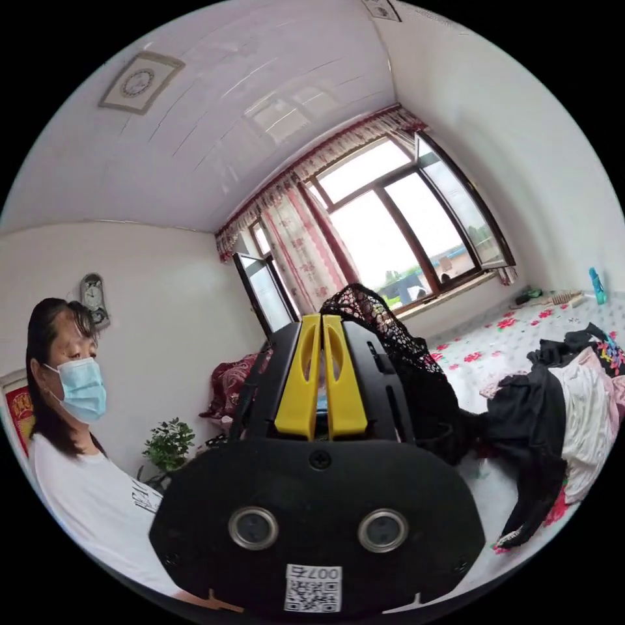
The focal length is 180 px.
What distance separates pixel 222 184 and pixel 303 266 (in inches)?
58.93

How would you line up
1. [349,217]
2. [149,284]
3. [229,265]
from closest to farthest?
[149,284] < [349,217] < [229,265]

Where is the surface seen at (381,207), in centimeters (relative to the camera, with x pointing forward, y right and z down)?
(176.4, 76.9, -127.1)

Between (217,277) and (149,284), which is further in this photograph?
(217,277)

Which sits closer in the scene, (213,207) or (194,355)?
(194,355)

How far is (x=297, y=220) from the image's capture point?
2.064 meters

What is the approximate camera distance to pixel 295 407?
0.219 ft

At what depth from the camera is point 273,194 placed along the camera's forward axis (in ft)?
6.747

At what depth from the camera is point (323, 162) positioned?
65.92 inches

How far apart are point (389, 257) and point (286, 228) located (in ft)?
4.288

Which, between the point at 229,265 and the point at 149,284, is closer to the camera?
the point at 149,284

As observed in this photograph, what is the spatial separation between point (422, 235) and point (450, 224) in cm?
34.7

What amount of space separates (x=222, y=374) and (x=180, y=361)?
0.438m

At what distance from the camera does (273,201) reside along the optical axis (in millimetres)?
2075

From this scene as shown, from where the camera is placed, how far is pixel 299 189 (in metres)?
1.910

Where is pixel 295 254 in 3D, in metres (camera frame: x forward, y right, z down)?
(2.145, -0.224, -0.802)

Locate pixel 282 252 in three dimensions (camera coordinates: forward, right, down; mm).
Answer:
(2206, -396, -856)

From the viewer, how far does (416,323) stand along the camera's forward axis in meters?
1.681

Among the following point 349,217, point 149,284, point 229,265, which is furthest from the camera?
point 229,265

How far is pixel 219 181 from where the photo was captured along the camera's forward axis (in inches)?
66.28

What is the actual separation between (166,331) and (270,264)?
1586 millimetres

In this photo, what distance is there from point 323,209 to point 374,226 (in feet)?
2.066

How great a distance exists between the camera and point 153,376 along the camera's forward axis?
3.869ft
